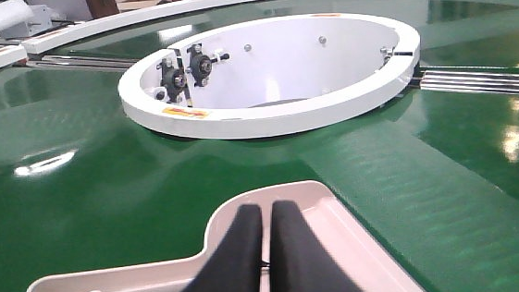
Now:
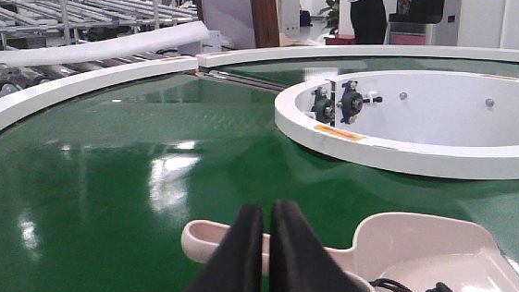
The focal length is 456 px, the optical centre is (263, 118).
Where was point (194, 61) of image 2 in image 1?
[20, 50]
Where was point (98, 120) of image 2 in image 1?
out of view
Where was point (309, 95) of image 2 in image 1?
[154, 71]
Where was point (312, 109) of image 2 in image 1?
[161, 83]
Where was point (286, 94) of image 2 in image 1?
[129, 76]
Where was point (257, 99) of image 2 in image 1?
[102, 83]
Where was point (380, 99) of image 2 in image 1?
[227, 55]
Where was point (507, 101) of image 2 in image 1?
[336, 36]
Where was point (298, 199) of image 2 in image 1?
[158, 192]
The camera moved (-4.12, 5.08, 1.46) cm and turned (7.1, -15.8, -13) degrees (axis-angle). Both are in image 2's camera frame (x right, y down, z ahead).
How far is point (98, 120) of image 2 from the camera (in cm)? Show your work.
Same point in image 1: out of view, so can't triangulate
Depth ≈ 87.8 cm
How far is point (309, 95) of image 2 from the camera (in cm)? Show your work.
Same point in image 1: (154, 71)
Lens distortion: small
Corrected for the turn = (154, 71) rotated by (-7.1, 15.8, 13) degrees = (288, 119)
Parallax in y = 119 - 95 = 24 px
Pixels from centre = 119 - 118 = 1 px
Depth = (focal length * move down - pixels from centre * move ahead) / parallax = (456 * 5.08 - 1 * 1.46) / 24 = (2316.48 - 1.46) / 24 = 2315.02 / 24 = 96.5 cm
